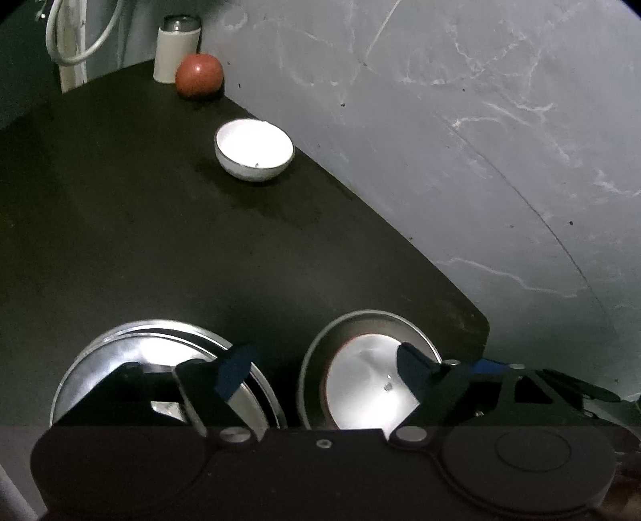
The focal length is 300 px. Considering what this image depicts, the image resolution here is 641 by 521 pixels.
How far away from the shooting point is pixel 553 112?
17.8 cm

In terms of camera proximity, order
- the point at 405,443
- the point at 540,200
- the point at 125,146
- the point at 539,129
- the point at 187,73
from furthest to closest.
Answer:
the point at 187,73
the point at 125,146
the point at 540,200
the point at 539,129
the point at 405,443

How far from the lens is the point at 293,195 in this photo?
1.075 ft

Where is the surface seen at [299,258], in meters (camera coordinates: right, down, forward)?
(-0.025, -0.018, 0.291)

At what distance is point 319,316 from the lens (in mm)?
270

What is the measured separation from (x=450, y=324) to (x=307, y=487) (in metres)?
0.32

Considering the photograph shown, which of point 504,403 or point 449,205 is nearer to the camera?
point 504,403

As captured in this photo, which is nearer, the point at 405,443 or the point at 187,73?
the point at 405,443

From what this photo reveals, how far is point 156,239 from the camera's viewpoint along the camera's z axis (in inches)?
9.49

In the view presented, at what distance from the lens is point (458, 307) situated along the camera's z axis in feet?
1.13

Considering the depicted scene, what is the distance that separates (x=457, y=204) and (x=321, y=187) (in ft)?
0.53

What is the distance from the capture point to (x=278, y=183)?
329 millimetres

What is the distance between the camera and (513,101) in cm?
19.8

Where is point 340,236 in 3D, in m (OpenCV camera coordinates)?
(0.017, -0.044, 0.326)

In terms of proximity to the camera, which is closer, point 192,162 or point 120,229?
point 120,229

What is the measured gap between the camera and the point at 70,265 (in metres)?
0.20

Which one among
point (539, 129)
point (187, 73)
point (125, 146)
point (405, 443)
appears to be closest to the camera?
point (405, 443)

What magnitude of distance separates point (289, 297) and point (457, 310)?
20.9 centimetres

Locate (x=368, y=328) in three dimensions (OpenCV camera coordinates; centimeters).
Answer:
(3.3, 3.9, 22.5)

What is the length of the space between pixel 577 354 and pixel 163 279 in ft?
1.66

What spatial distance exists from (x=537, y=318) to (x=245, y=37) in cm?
53.5

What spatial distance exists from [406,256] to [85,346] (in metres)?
0.34

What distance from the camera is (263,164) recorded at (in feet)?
1.04
